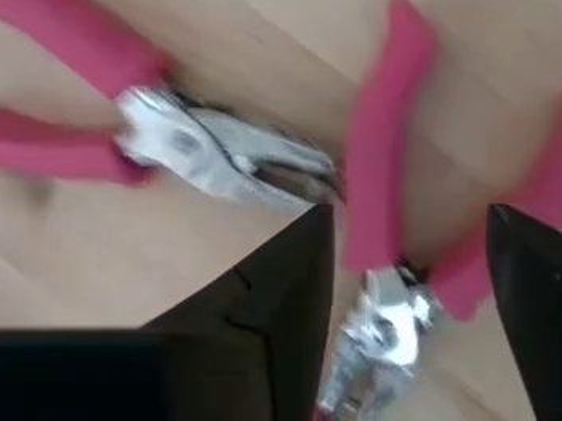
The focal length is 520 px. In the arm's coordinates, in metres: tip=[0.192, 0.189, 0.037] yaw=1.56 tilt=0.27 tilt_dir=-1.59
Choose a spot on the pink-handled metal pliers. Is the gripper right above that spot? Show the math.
Pink-handled metal pliers: at (381, 191)
Where the gripper would land: (435, 153)
Offset right in the picture ~ -0.013 m
Offset up in the picture ~ -0.010 m
Picture right, in the arm's axes = (cos(yaw), sin(yaw)) = (cos(1.56), sin(1.56)) = (0.011, 1.000)
Picture up, in the arm's axes = (-sin(yaw), cos(yaw)) = (-1.000, 0.011)
Move = offset right * picture right + offset up * picture up = -0.013 * (0.011, 1.000) + (-0.010) * (-1.000, 0.011) = (0.010, -0.013) m
New position = tip + move = (0.192, 0.189) + (0.010, -0.013) = (0.202, 0.176) m
Length of the move = sqrt(0.010**2 + (-0.013)**2) = 0.016 m
Lined up (within 0.02 m)? 0.016 < 0.02, so yes
